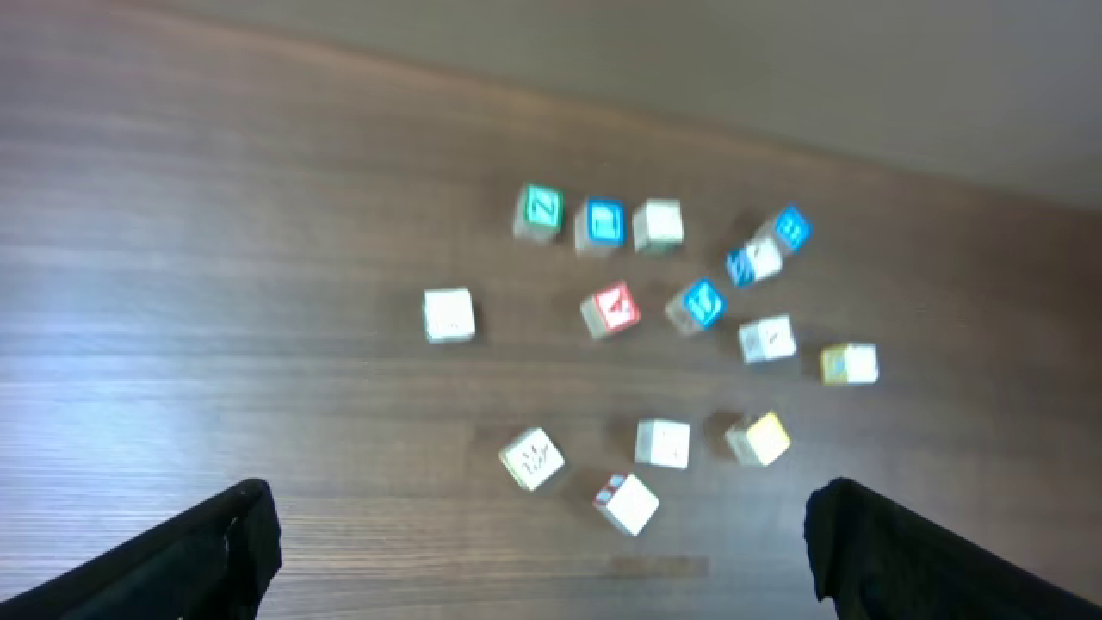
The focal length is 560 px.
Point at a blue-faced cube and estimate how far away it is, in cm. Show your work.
Position in the image: (694, 309)
Edge pixels: (674, 325), (719, 291)
Size in pixels = √((719 − 674)² + (325 − 291)²) = 56 px
True size ≈ 4.5 cm
Distance from the camera = focal length × true size ÷ size in pixels = 560 × 4.5 ÷ 56 = 45.0 cm
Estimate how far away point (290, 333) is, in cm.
38.2
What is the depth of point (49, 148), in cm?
36.9
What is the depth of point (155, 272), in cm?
36.8
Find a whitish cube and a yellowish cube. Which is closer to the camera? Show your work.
Whitish cube: pixel (529, 457), depth ≈ 37.8 cm
Yellowish cube: pixel (760, 440), depth ≈ 42.9 cm
Comparison: 37.8 < 42.9
Closer to the camera: whitish cube
